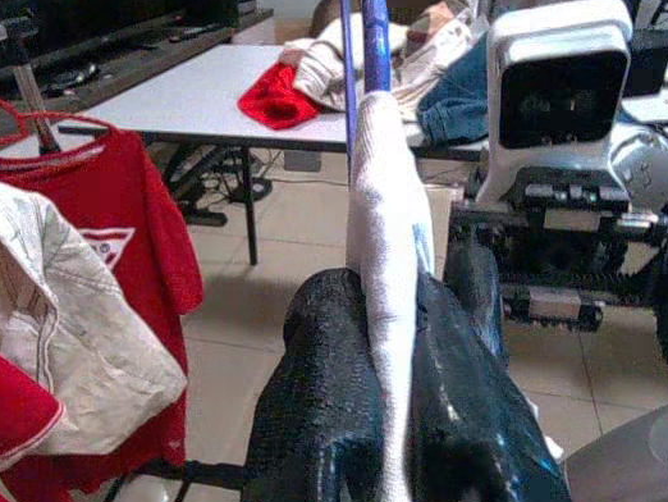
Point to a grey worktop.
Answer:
(222, 92)

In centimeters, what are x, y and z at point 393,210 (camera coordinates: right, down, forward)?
(0.9, -0.6, 7.8)

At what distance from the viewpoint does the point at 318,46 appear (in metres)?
0.908

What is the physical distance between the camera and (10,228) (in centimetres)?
48.7

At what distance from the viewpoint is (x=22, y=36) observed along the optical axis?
63.9 centimetres

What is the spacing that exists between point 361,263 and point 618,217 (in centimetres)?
13.5

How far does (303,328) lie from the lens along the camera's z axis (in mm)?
73

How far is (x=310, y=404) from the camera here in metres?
0.061

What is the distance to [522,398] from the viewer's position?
0.219 feet

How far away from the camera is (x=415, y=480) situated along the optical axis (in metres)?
0.062

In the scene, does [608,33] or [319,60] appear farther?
[319,60]

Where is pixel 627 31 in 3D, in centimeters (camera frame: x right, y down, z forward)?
(9.2, -6.9, 16.2)

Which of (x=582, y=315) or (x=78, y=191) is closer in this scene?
(x=582, y=315)

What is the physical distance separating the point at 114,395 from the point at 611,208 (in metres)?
0.651

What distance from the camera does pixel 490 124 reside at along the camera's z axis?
19.1 cm

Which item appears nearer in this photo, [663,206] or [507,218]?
[507,218]

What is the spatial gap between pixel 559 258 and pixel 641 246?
2.8cm

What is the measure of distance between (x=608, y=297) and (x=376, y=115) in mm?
128
